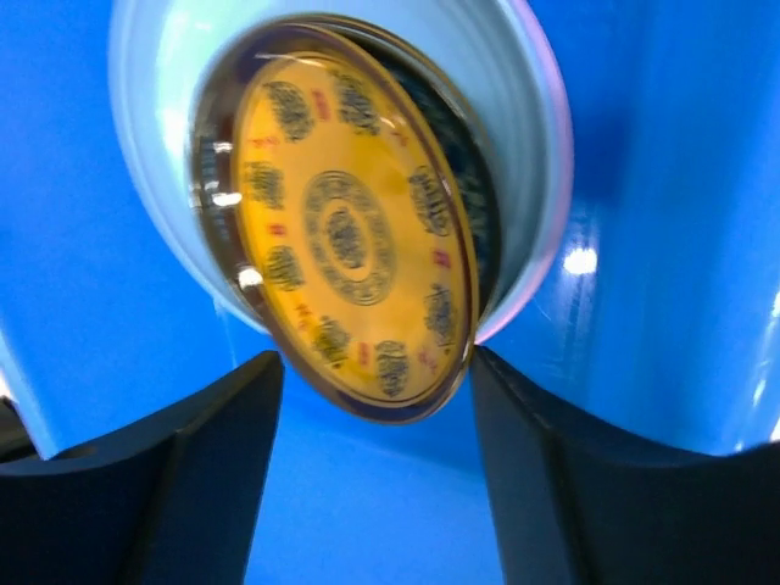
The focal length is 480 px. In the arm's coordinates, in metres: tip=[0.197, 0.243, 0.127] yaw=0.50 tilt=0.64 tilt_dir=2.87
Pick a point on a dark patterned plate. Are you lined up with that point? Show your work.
Dark patterned plate: at (473, 171)
Where the gripper would land if lowered straight down: (418, 316)
Error right in the picture ≈ 0.013 m
Error up in the picture ≈ 0.050 m
Picture right, in the arm's axes = (cos(yaw), sin(yaw)) = (cos(0.50), sin(0.50)) = (0.878, 0.479)
Picture up, in the arm's axes = (-sin(yaw), cos(yaw)) = (-0.479, 0.878)
Move = error right · picture right + error up · picture up = 0.013 · (0.878, 0.479) + 0.050 · (-0.479, 0.878) = (-0.013, 0.050) m
Goal = tip + move = (0.197, 0.243) + (-0.013, 0.050) = (0.184, 0.293) m
Length of the move = √((-0.013)² + 0.050²) = 0.052 m
Lined up (within 0.02 m)? 0.052 ≥ 0.02, so no
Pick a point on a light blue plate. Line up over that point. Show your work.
Light blue plate: at (154, 183)
Where the gripper would land if lowered straight down: (418, 316)
Error right in the picture ≈ -0.154 m
Error up in the picture ≈ 0.031 m
Picture right, in the arm's axes = (cos(yaw), sin(yaw)) = (cos(0.50), sin(0.50)) = (0.878, 0.479)
Picture up, in the arm's axes = (-sin(yaw), cos(yaw)) = (-0.479, 0.878)
Move = error right · picture right + error up · picture up = -0.154 · (0.878, 0.479) + 0.031 · (-0.479, 0.878) = (-0.150, -0.047) m
Goal = tip + move = (0.197, 0.243) + (-0.150, -0.047) = (0.047, 0.196) m
Length of the move = √((-0.150)² + (-0.047)²) = 0.157 m
Lined up before moving (within 0.02 m)? 0.157 ≥ 0.02, so no
